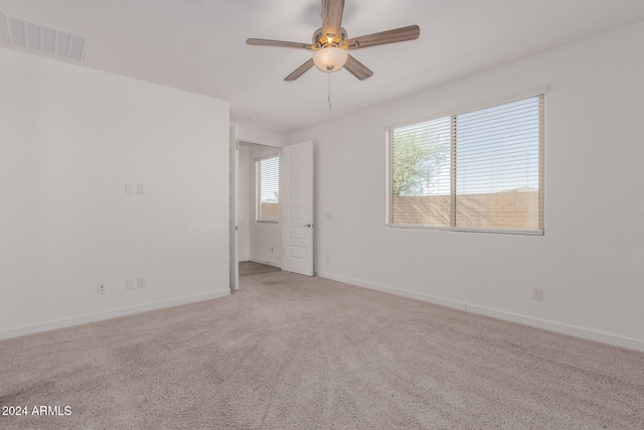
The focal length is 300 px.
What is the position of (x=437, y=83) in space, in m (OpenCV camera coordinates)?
(1.34, -1.54, 3.56)

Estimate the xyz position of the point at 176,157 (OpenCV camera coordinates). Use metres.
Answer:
(-1.76, -0.69, 3.69)

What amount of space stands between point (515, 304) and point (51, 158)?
4.74 metres

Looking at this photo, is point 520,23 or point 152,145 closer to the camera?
point 520,23

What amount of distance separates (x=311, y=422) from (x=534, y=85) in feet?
11.3

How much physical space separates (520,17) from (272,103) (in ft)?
9.39

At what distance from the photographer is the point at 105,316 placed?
3.17m

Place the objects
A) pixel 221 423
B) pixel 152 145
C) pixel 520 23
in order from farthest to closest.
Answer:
pixel 152 145
pixel 520 23
pixel 221 423

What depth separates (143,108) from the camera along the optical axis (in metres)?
3.43

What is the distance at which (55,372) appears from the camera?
2.12 m

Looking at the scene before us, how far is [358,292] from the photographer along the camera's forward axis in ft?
13.9

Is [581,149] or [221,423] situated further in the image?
[581,149]

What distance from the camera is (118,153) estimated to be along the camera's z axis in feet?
10.7

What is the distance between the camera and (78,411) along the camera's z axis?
1.70 m

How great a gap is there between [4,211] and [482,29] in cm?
437

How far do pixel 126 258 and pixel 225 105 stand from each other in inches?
88.5

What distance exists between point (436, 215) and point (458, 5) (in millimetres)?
2224

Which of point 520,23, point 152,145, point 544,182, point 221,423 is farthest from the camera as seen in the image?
point 152,145

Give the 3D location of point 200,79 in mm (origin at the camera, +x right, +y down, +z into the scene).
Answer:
(-1341, -1502, 3371)

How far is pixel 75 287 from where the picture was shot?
3018mm

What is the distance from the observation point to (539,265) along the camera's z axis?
292 cm

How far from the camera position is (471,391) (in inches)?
74.4

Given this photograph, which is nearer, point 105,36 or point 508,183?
point 105,36
